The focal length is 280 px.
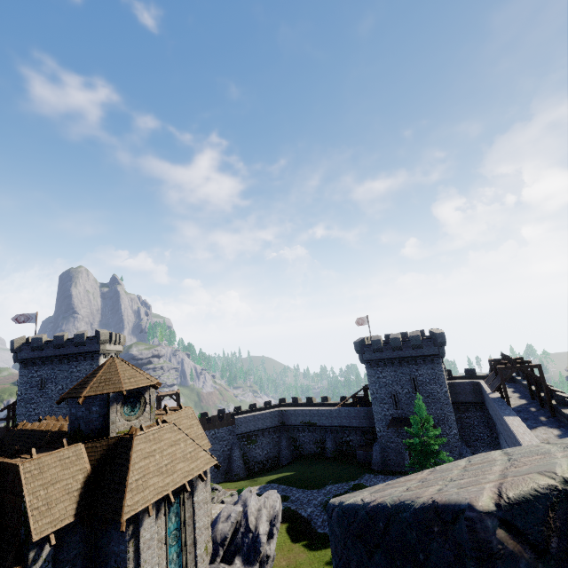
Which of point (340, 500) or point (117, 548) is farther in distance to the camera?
point (117, 548)

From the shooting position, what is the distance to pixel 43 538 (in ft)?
46.2

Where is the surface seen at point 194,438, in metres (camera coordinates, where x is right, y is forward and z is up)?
(-7.36, 23.42, -12.77)

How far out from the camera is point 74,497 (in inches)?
618

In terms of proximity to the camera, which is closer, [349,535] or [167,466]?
[349,535]

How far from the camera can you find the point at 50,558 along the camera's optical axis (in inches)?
557

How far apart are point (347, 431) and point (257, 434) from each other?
15086 millimetres

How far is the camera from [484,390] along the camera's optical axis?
3272 cm

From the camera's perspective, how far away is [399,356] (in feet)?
127

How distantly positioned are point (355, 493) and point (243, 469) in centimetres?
5277

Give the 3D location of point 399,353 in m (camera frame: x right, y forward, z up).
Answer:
(15.79, 38.72, -9.50)

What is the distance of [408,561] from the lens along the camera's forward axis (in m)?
1.08

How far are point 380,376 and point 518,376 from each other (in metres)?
16.6

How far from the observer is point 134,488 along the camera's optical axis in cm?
1573

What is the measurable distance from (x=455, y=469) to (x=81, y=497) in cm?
2172

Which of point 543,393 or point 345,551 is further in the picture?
point 543,393

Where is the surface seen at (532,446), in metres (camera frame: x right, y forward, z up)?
(1.49, 1.70, -0.97)

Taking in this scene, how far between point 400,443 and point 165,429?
105 ft

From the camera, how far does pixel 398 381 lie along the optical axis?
38.8m

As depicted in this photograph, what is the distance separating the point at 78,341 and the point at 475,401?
54485 mm

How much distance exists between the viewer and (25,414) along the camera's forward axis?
124 feet

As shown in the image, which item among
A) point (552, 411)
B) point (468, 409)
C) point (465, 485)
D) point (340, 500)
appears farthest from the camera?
point (468, 409)

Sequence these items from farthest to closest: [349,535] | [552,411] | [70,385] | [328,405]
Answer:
[328,405]
[70,385]
[552,411]
[349,535]
